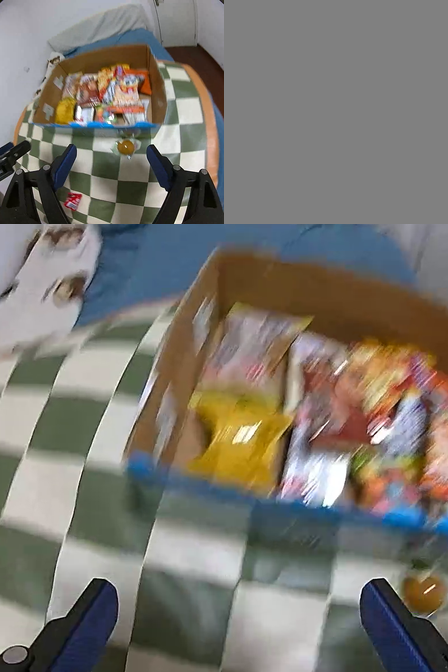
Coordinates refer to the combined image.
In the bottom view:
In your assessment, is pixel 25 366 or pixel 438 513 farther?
pixel 25 366

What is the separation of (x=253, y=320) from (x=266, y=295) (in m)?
0.037

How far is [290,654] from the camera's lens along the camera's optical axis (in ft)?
0.864

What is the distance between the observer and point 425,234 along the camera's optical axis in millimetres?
1373

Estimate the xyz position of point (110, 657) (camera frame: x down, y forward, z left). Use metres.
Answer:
(0.178, 0.254, 0.099)

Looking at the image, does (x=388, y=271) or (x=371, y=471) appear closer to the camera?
(x=371, y=471)

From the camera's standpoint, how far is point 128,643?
10.27 inches

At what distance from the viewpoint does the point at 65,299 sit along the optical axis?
43.83 inches

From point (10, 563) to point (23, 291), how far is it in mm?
1169

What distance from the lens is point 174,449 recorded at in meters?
0.330

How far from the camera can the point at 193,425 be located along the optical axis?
0.347 m

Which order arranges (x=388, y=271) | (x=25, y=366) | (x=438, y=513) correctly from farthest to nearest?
(x=388, y=271) > (x=25, y=366) > (x=438, y=513)

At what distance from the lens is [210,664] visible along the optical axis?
0.851ft

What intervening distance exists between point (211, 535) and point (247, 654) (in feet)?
0.367

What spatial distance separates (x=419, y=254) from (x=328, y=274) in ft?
5.676

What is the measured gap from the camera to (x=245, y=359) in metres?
0.350

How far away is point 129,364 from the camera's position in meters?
0.396

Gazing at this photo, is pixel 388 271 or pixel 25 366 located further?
pixel 388 271

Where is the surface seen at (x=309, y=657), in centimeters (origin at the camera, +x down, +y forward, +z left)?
(18.0, 26.1, -7.4)

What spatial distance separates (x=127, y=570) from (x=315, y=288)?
0.345 metres

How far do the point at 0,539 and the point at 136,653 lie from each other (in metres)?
0.176

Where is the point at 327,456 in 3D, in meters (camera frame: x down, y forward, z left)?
(0.007, 0.322, -0.098)

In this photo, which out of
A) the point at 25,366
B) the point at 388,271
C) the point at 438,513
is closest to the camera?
the point at 438,513
